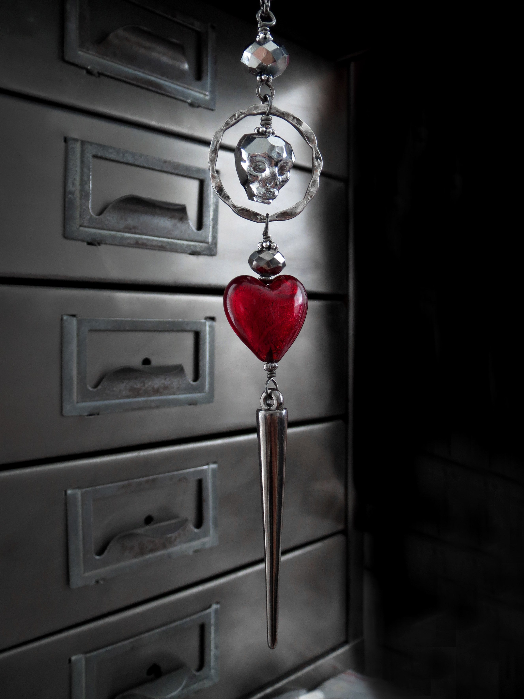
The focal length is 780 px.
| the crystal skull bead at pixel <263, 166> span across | 1.6 cm |
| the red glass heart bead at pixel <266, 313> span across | 2.0 cm |
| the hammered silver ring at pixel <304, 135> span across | 2.8 cm |
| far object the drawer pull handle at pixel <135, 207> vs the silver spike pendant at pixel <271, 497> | the drawer pull handle |
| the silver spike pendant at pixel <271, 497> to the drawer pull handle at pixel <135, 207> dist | 16.7 cm |
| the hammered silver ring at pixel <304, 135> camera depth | 19.4 cm |
